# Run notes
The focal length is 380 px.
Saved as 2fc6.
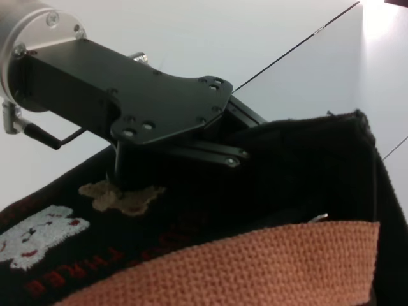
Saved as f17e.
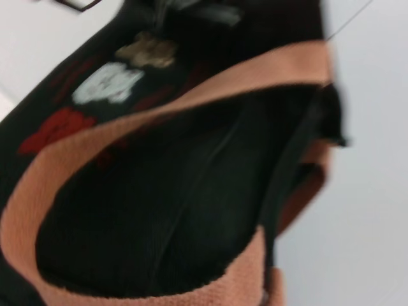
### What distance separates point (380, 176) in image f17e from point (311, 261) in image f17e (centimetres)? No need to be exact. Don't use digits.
Nine centimetres.

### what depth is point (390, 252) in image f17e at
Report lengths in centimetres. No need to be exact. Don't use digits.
Thirty-two centimetres.

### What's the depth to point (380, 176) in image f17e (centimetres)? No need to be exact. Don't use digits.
Thirty-two centimetres.

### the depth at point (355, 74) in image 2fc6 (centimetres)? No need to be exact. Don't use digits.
Eighty-six centimetres.

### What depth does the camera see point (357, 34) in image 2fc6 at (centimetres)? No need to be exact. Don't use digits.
Eighty-nine centimetres.

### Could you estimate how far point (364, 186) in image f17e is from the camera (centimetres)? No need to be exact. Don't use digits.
Thirty-three centimetres.

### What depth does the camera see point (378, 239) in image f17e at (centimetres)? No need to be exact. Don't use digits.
Thirty-three centimetres.

